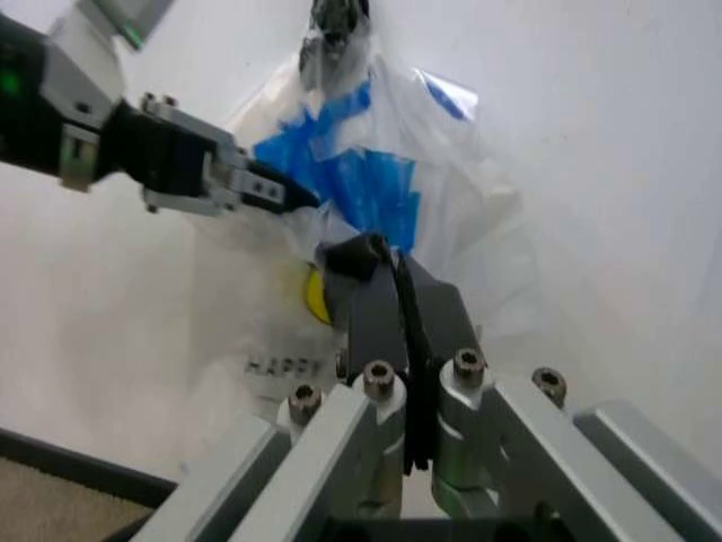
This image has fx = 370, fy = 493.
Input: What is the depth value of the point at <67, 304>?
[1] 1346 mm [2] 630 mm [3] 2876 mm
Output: 2
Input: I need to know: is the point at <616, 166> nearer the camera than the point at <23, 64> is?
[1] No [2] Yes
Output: 1
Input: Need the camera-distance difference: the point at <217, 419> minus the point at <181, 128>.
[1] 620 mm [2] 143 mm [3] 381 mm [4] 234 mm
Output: 3
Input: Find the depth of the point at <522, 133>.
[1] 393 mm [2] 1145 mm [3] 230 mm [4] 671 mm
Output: 1
